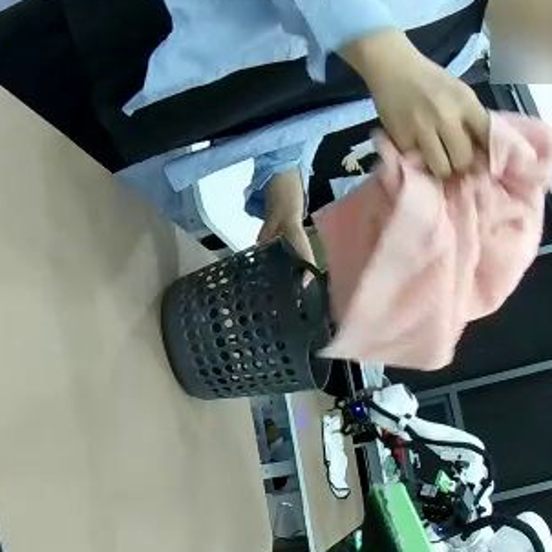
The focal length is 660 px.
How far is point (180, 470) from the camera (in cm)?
90.7
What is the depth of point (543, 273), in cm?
468.8
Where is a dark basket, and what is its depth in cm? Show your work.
Location: (245, 328)
Edge pixels: (237, 253), (252, 393)
Apparent size = √((252 - 237)² + (393 - 253)²) = 141 px
Actual size ≈ 20.2 cm
Distance from the camera = focal length × actual size / apparent size = 660 × 20.2 / 141 = 94.6 cm
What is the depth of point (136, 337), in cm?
87.6
